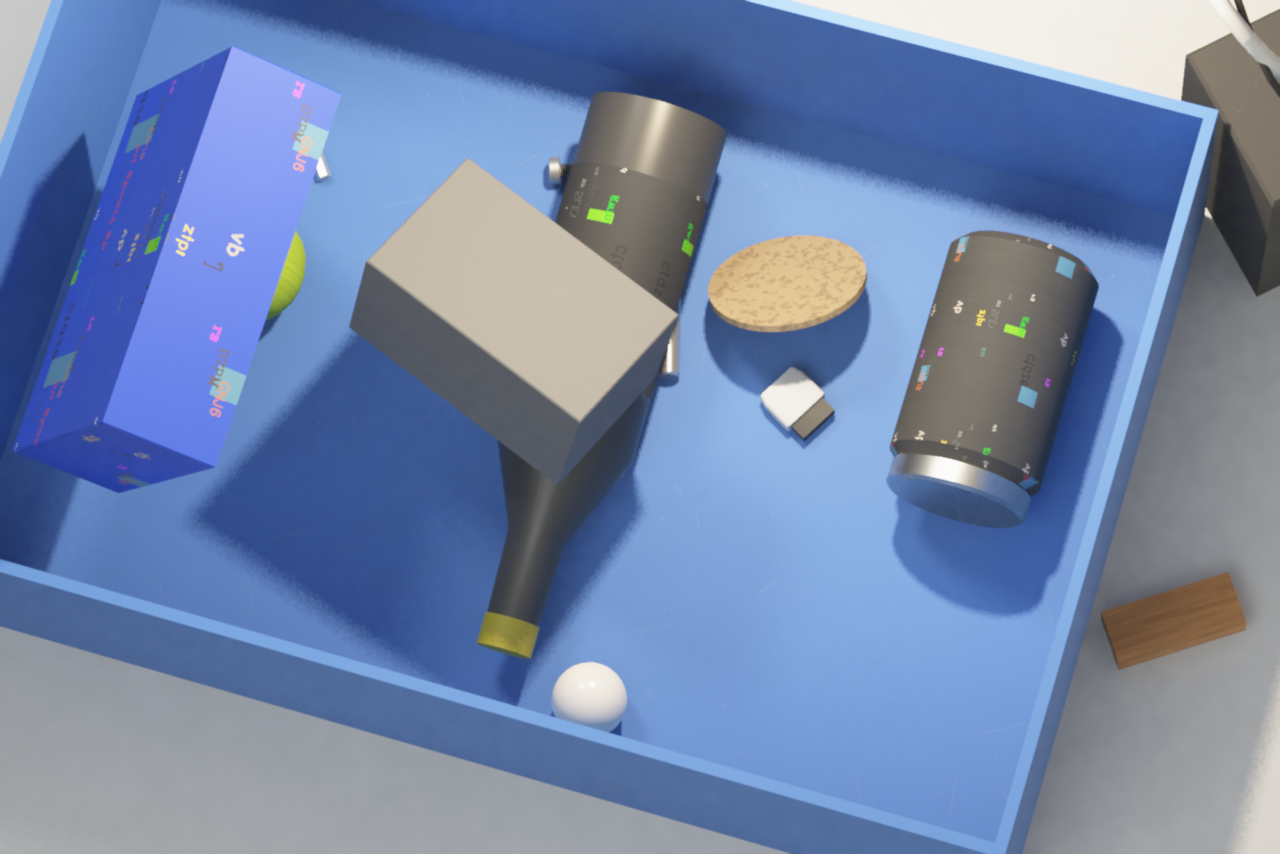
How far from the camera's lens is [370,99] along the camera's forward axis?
2.503m

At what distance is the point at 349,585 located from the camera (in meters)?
2.430

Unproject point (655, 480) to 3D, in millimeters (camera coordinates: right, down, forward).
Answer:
(8, 29, 2432)

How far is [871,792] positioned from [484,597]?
0.767 feet

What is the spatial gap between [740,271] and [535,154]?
0.139m

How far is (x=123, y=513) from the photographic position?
2451mm

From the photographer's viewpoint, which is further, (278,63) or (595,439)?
(278,63)

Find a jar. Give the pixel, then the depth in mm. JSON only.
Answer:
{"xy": [991, 378], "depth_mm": 2347}

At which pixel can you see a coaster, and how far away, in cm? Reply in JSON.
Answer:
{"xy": [787, 283], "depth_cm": 242.2}

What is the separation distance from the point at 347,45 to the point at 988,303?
407 millimetres

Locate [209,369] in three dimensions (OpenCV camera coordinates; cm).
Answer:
(-21.5, -2.9, 225.3)

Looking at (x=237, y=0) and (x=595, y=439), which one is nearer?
(x=595, y=439)

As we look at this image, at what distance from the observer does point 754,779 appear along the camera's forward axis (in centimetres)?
221.4

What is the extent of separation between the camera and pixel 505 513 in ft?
7.984

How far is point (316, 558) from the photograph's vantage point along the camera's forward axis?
2435 mm

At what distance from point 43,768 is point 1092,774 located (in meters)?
0.561

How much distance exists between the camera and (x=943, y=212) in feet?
8.068

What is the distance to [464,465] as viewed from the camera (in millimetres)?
2443
